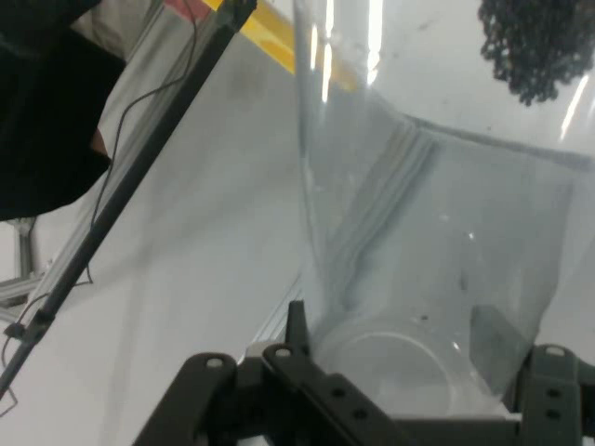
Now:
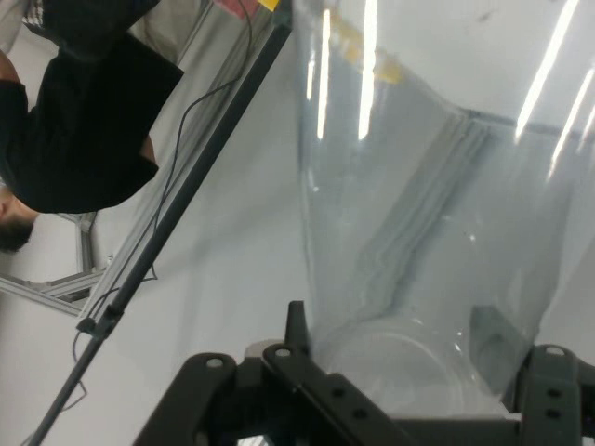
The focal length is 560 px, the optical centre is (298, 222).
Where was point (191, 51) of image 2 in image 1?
[141, 52]
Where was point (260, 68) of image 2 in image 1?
[203, 67]
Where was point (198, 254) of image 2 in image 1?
[141, 259]
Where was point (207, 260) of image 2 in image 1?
[151, 265]
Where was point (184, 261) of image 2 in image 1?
[127, 266]
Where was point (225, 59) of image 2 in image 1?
[175, 61]
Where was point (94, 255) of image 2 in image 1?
[33, 259]
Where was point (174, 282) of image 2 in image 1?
[115, 287]
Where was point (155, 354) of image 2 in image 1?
[94, 362]
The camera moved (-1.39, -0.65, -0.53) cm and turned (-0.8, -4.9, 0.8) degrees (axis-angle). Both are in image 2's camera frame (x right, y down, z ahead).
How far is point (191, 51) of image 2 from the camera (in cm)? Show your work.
Same point in image 1: (141, 52)
Lens distortion: small
Without the rotation = (141, 52) rotated by (0.8, 4.9, -0.8) degrees = (189, 49)
Shift in x = 189 - 191 = -2 px, too small to triangulate
Estimated depth ~ 280.4 cm
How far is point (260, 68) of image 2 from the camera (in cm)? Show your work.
Same point in image 1: (203, 67)
Lens distortion: small
Without the rotation = (203, 67) rotated by (0.8, 4.9, -0.8) degrees = (249, 61)
Shift in x = 249 - 260 = -11 px
Pixels from centre = 249 - 298 = -49 px
Depth = (focal length * move right - pixels from centre * move ahead) / shift = (560 * (-1.39) - (-49) * (-0.53)) / (-11) = (-778.4 - 25.97) / (-11) = -804.37 / (-11) = 73.1 cm
